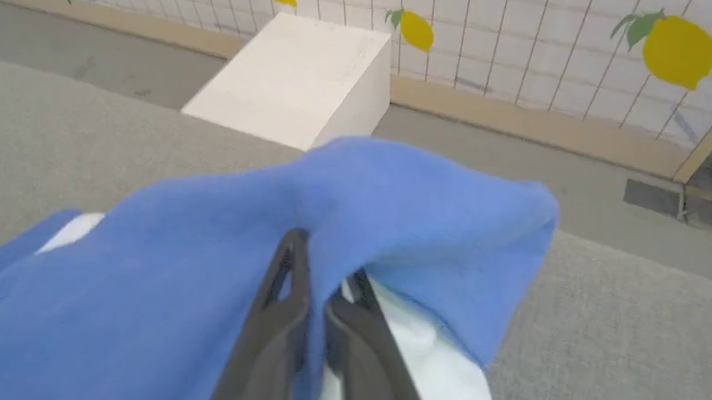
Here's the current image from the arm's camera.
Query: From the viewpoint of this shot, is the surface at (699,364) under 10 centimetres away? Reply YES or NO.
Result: NO
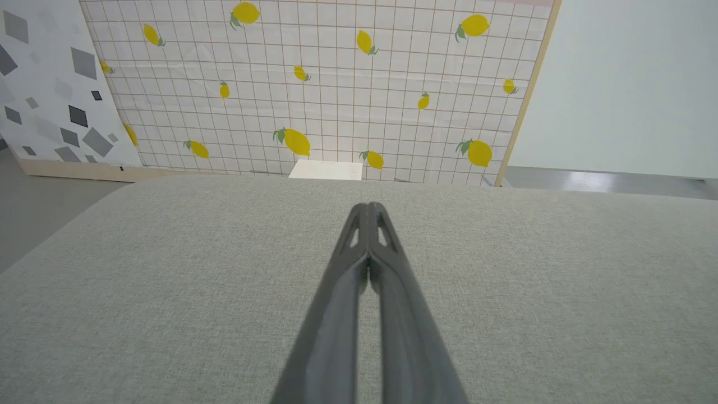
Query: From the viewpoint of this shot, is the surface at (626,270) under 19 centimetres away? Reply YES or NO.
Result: NO
